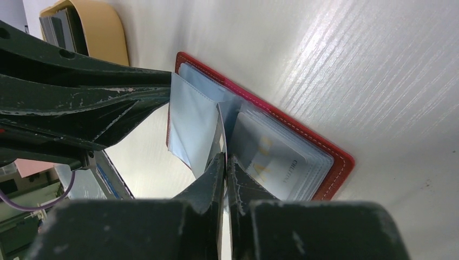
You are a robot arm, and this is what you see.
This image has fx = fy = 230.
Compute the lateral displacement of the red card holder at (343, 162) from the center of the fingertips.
0.062 m right
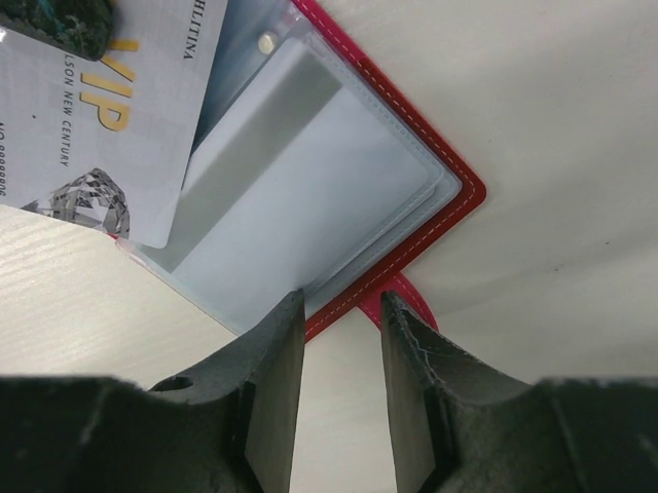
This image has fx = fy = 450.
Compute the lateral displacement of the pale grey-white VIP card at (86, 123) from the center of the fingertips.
0.074 m left
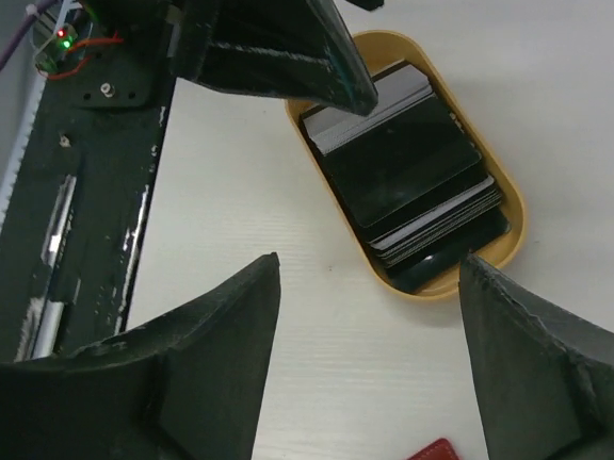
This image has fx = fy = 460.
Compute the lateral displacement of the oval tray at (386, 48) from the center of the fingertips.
0.011 m right
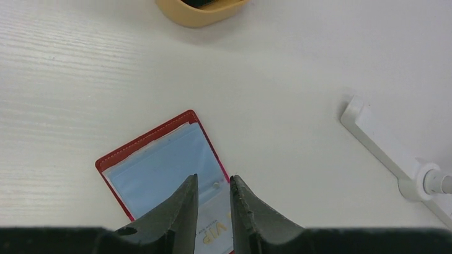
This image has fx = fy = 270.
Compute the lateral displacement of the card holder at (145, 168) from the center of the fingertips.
0.063 m left
